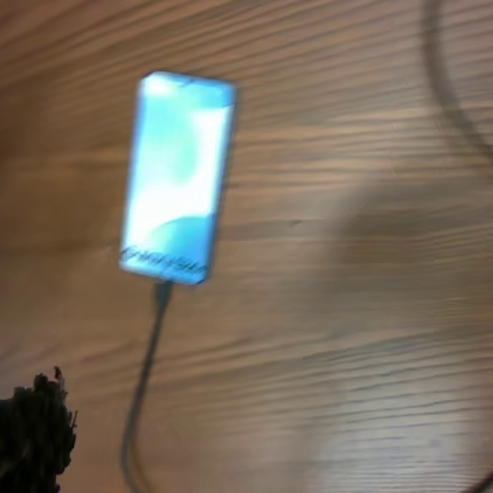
How much do the fingers need to go left or right to get in line with the phone at pixel (185, 103)?
A) right: 8.8 cm
B) left: 8.8 cm
-> B
How far forward of the tool tip is the phone at pixel (185, 103), along the tool axis?
A) 27.8 cm
B) 51.6 cm
-> A
Check the wrist cam and decide if the hand goes up or down to aim at the phone at pixel (185, 103).
A) down
B) up
-> B
